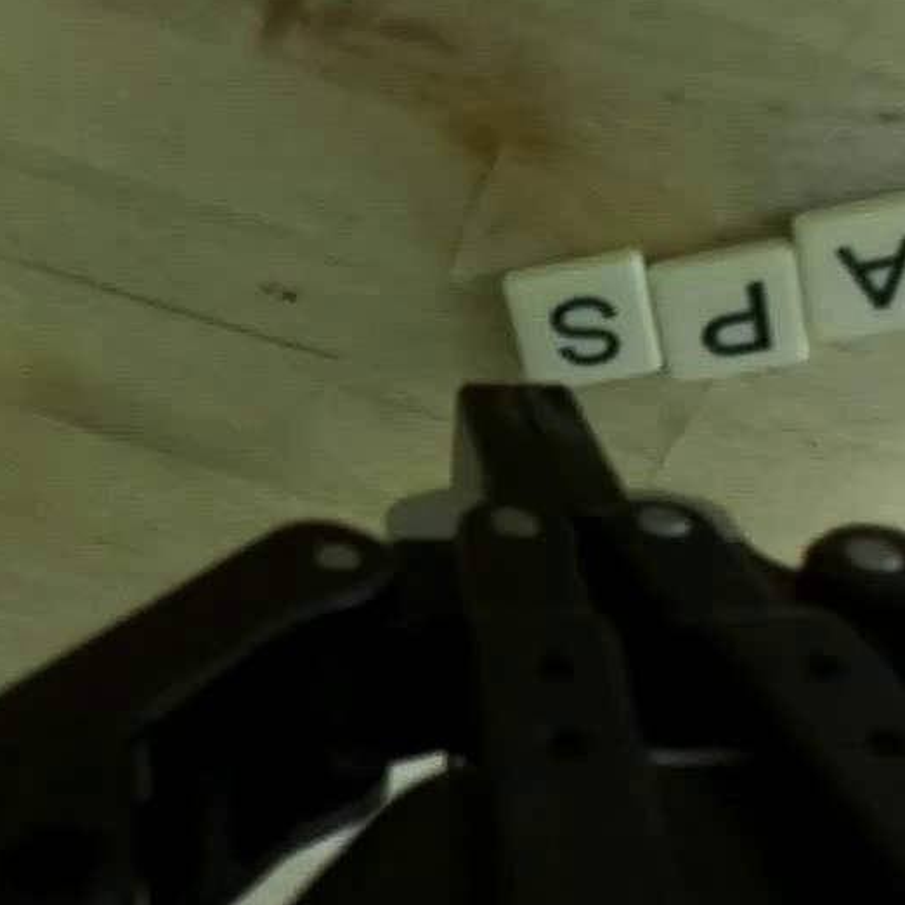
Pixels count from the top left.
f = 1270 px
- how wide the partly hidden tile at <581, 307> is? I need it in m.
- ~0.019 m
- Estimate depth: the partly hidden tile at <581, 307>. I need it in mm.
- ~177 mm
